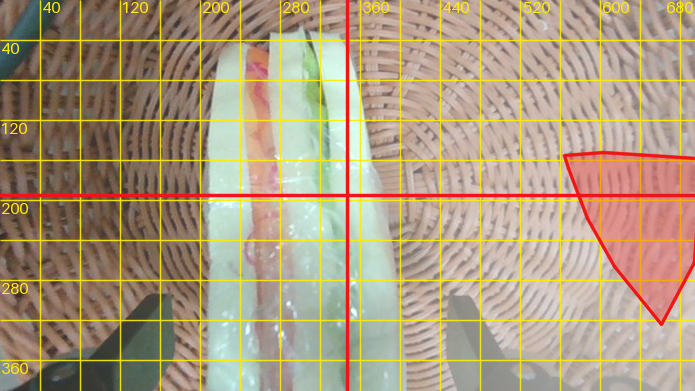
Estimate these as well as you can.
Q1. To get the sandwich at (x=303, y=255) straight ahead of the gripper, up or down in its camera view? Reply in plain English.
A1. To point right at the sandwich at (x=303, y=255), the image-frame shift for the gripper is up.

